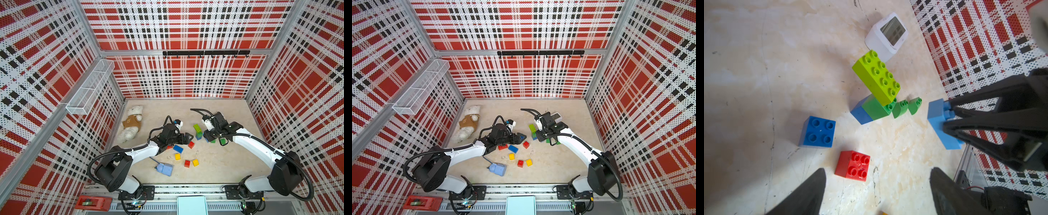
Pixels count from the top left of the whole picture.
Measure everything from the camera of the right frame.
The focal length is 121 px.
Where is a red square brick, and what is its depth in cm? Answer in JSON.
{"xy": [852, 166], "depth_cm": 16.0}
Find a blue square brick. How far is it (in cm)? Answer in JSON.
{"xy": [817, 132], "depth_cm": 14.2}
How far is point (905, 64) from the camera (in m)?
0.392
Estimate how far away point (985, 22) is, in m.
0.452
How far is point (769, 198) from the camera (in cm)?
13.1
